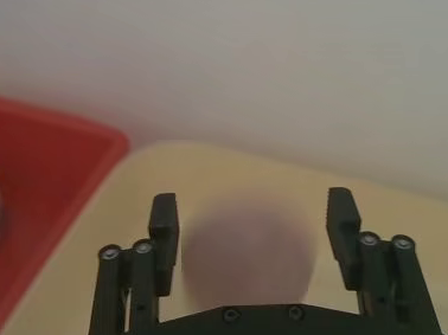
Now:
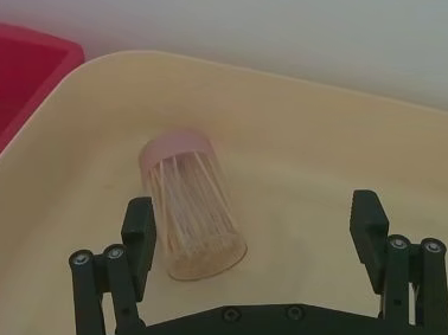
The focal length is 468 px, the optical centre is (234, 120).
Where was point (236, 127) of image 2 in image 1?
[267, 214]
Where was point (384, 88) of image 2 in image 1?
[406, 181]
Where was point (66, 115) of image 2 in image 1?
[115, 202]
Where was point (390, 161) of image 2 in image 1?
hidden
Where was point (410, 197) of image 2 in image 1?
[433, 287]
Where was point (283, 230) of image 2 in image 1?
hidden
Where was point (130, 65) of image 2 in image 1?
[173, 156]
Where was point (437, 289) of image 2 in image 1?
on the gripper
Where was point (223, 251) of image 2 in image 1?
out of view
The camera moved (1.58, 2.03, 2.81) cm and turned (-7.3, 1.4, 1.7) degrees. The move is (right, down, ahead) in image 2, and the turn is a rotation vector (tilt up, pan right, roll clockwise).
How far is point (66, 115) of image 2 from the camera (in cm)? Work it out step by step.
In image 1: (115, 202)
Lens distortion: small
Without the rotation = (115, 202) rotated by (7.3, -1.4, -1.7) degrees = (106, 146)
Disparity in x = 106 - 66 = 40 px
Pixels from centre = 106 - 234 = -128 px
Depth = (focal length * move right - pixels from centre * move ahead) / disparity = (468 * 1.58 - (-128) * 2.81) / 40 = (739.44 - (-359.68)) / 40 = 1099.12 / 40 = 27.5 cm
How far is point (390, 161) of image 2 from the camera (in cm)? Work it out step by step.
In image 1: hidden, so can't triangulate
Estimated depth ≈ 32.2 cm
